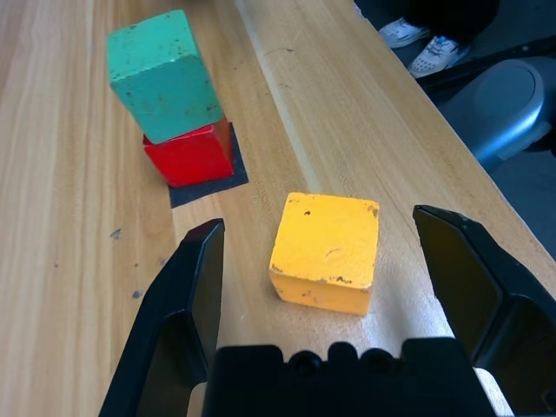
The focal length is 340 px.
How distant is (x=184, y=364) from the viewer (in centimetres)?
8.0

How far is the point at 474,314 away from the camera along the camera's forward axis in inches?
3.41

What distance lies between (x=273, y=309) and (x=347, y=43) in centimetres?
19.8

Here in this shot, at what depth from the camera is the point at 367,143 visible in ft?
0.650

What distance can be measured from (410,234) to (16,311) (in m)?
0.209

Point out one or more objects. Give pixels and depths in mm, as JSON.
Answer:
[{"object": "yellow block", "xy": [323, 248], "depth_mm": 136}]

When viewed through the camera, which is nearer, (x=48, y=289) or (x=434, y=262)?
(x=434, y=262)

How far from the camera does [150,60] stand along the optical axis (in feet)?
0.471

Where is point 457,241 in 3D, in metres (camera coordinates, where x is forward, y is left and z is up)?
(0.096, -0.050, -0.009)

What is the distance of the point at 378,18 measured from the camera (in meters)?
1.306

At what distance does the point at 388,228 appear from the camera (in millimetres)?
168

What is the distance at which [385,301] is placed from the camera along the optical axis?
151 mm

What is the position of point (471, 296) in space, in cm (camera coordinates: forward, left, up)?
(8.8, -4.9, -2.3)

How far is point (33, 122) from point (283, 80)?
0.641 ft

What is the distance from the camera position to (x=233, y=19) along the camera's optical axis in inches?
11.29

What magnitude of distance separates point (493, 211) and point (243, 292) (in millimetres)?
125

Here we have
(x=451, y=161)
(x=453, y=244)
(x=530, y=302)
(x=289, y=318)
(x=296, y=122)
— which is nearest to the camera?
(x=530, y=302)

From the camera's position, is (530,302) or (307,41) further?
(307,41)
